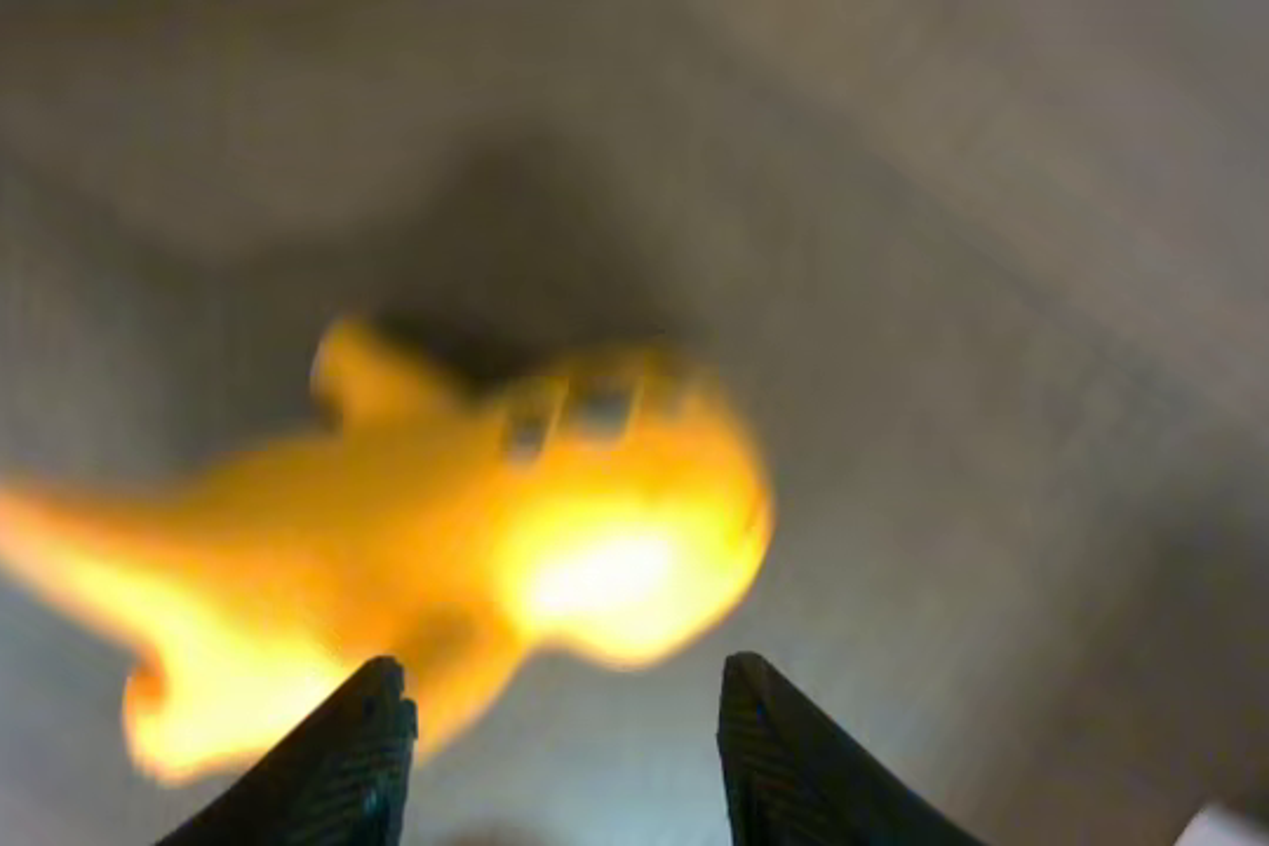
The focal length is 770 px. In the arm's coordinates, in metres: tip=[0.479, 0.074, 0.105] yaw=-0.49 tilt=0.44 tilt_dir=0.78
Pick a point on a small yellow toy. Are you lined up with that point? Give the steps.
Small yellow toy: at (478, 529)
Spot straight below the gripper: (523, 576)
Error right in the image ≈ -0.009 m
Error up in the image ≈ 0.010 m
Image right, in the arm's axes = (cos(yaw), sin(yaw)) = (cos(-0.49), sin(-0.49)) = (0.882, -0.471)
Image up, in the arm's axes = (-sin(yaw), cos(yaw)) = (0.471, 0.882)
Move = error right · image right + error up · image up = -0.009 · (0.882, -0.471) + 0.010 · (0.471, 0.882) = (-0.003, 0.013) m
Goal = tip + move = (0.479, 0.074) + (-0.003, 0.013) = (0.476, 0.087) m
Distance to move = √((-0.003)² + 0.013²) = 0.013 m
Lined up (within 0.02 m)? 0.013 < 0.02, so yes
